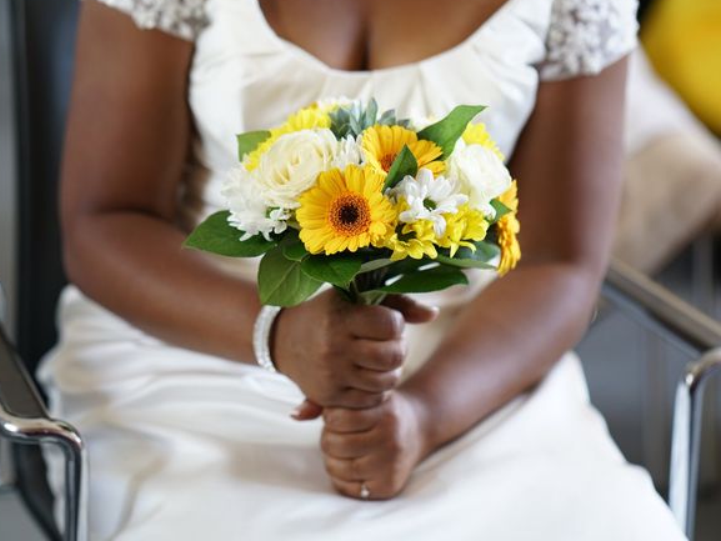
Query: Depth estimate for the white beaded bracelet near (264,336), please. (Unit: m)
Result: Approximately 1.63m
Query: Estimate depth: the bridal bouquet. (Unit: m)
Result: Approximately 1.38m
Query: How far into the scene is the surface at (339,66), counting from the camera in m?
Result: Approximately 1.80m
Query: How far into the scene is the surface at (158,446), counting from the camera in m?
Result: Approximately 1.69m
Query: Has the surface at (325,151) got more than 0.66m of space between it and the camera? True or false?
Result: True
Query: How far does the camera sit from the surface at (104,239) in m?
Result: Approximately 1.76m
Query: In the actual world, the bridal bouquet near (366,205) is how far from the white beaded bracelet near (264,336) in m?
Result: Approximately 0.28m
